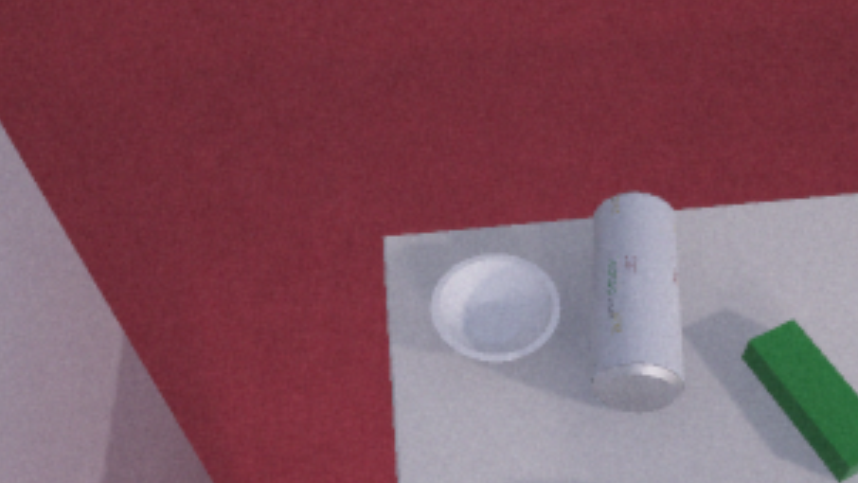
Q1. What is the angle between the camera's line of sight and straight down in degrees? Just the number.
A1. 38

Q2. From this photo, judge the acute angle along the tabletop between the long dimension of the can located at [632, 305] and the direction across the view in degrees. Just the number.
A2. 83

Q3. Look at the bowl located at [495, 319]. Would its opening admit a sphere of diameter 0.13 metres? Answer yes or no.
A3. no

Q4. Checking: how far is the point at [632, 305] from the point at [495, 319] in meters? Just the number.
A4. 0.10

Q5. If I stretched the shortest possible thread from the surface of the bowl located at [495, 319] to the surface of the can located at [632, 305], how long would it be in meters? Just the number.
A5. 0.02

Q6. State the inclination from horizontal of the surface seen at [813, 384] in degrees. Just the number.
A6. 0

